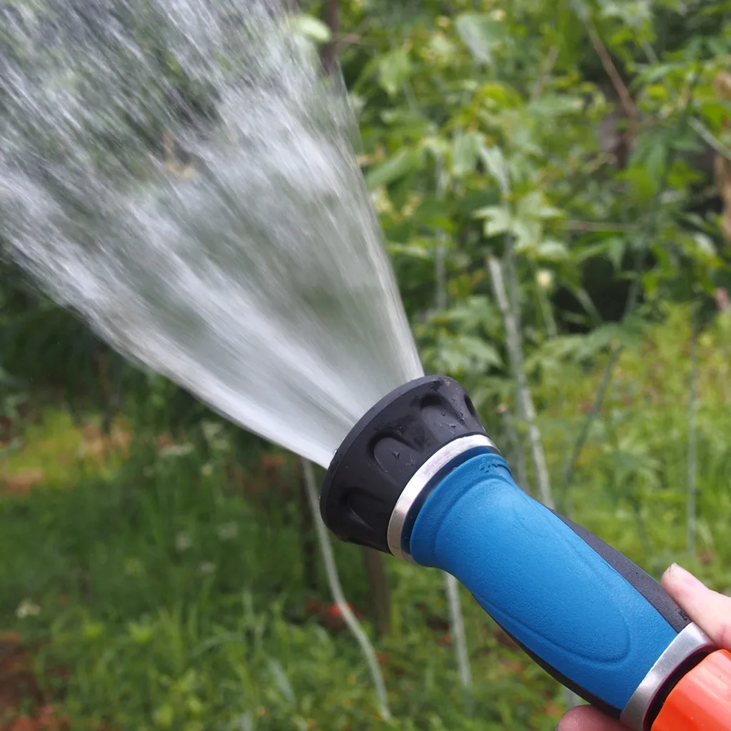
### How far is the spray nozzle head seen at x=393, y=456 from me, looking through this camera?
34 cm.

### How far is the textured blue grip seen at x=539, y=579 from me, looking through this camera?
33 cm.

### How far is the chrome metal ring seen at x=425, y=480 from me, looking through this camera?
34 cm.

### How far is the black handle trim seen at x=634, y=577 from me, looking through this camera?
34 cm.

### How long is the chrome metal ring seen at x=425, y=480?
4 cm.

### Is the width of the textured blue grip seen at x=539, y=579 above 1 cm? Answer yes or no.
Yes.

